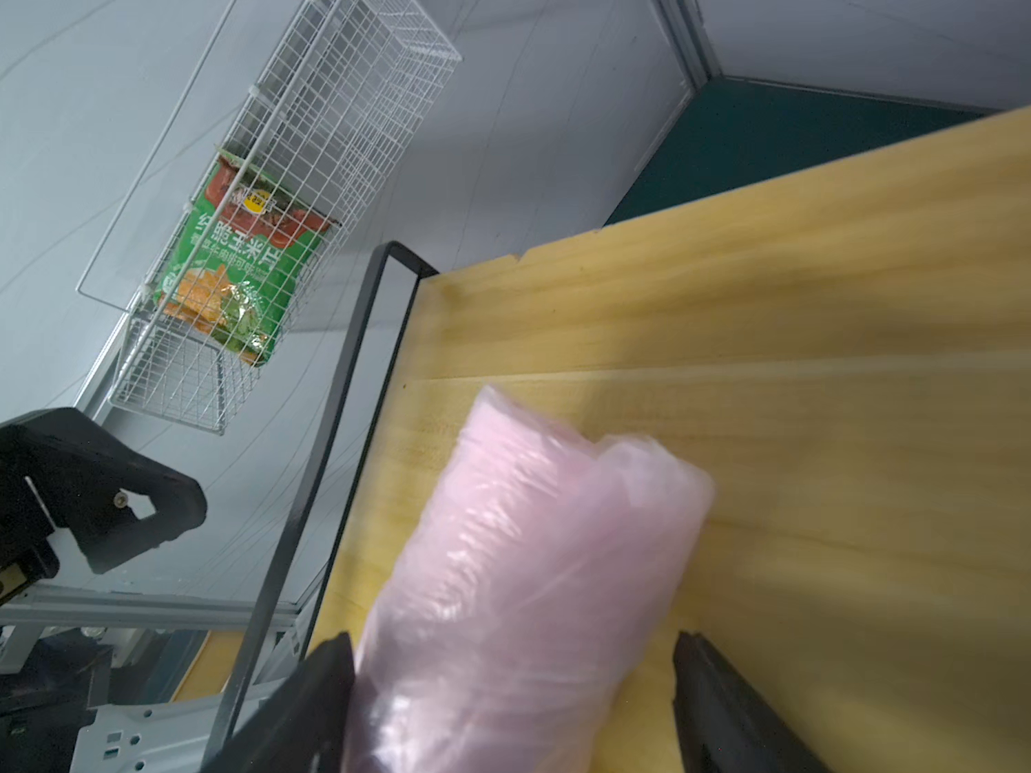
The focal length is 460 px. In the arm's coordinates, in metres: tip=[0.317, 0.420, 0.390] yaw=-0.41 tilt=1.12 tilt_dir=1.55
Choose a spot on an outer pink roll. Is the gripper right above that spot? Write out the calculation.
Outer pink roll: at (520, 606)
Where the gripper would land: (584, 673)
Error right in the picture ≈ 0.015 m (as if seen from straight overhead; perspective puts the point's pixel left of the landing spot)
Error up in the picture ≈ 0.008 m
Picture right, in the arm's axes = (cos(yaw), sin(yaw)) = (cos(-0.41), sin(-0.41)) = (0.917, -0.399)
Picture up, in the arm's axes = (-sin(yaw), cos(yaw)) = (0.399, 0.917)
Move = error right * picture right + error up * picture up = 0.015 * (0.917, -0.399) + 0.008 * (0.399, 0.917) = (0.017, 0.001) m
Goal = tip + move = (0.317, 0.420) + (0.017, 0.001) = (0.334, 0.421) m
Distance to move = sqrt(0.017^2 + 0.001^2) = 0.017 m
Lined up (within 0.02 m)? 0.017 < 0.02, so yes
